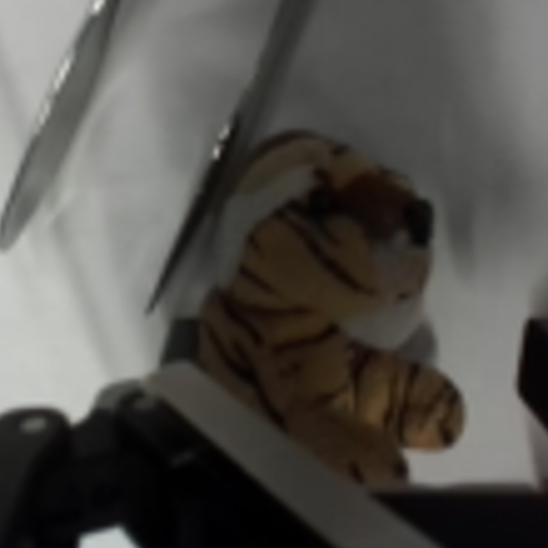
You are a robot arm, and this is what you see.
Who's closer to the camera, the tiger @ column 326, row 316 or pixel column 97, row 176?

The tiger @ column 326, row 316 is the nearer one.

